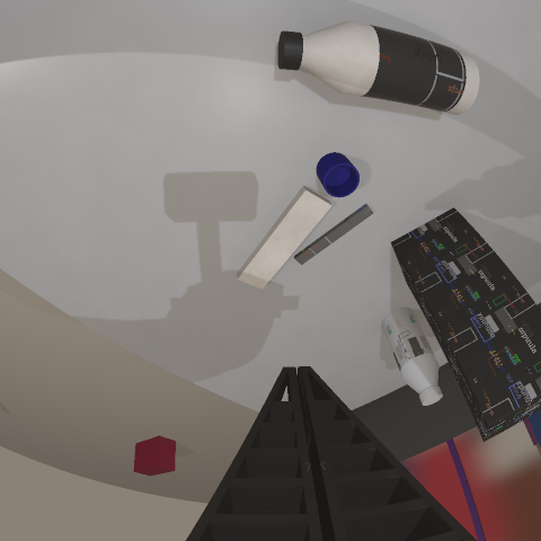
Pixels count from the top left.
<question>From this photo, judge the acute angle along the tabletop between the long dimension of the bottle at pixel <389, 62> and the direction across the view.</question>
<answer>4 deg.</answer>
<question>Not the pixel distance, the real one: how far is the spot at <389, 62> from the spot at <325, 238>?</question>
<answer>19.9 centimeters.</answer>
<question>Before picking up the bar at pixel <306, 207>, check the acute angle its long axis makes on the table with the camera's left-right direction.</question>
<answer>56 deg.</answer>
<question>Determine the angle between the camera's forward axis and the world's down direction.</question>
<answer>42 deg.</answer>
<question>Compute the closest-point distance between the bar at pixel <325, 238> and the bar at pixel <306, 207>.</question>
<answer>1.0 centimeters.</answer>
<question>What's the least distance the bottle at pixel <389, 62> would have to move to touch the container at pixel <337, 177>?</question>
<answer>6.2 centimeters.</answer>
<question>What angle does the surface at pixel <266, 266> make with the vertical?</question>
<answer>90 deg.</answer>
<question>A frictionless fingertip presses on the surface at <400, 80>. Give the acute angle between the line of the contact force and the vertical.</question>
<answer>17 deg.</answer>
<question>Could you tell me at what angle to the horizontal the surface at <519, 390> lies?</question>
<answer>90 deg.</answer>
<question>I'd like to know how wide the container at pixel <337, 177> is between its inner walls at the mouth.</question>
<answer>3.1 centimeters.</answer>
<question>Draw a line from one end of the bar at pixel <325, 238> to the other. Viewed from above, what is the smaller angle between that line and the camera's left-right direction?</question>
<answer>41 deg.</answer>
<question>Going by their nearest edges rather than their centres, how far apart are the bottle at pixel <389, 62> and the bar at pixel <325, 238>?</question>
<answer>11.9 centimeters.</answer>
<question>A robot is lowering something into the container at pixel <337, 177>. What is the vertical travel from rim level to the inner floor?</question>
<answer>2.0 centimeters.</answer>
